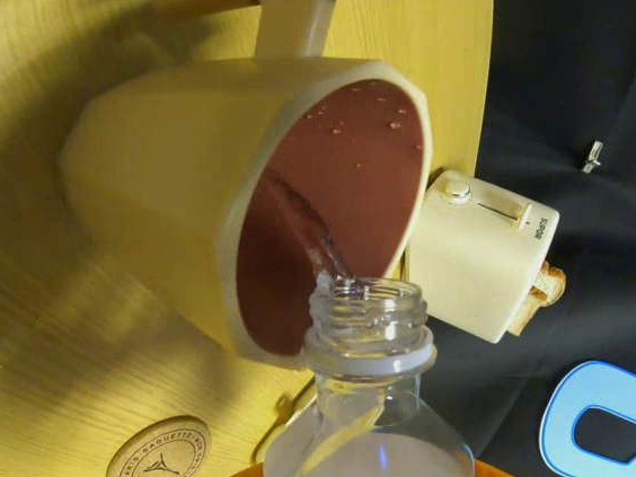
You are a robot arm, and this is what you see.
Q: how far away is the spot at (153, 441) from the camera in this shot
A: Approximately 19.2 centimetres
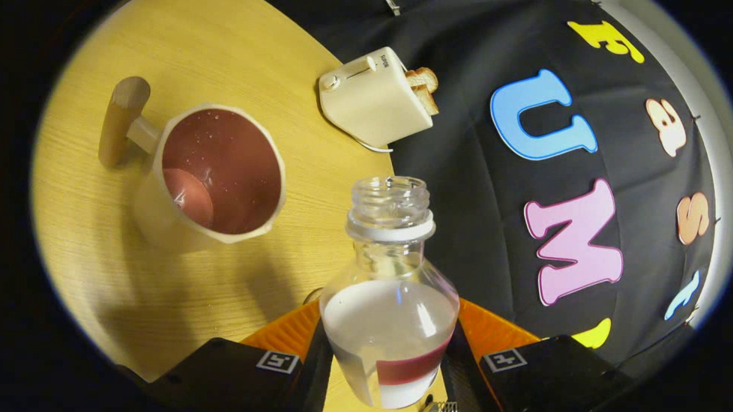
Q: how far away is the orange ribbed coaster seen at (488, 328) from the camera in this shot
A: Approximately 9.0 centimetres
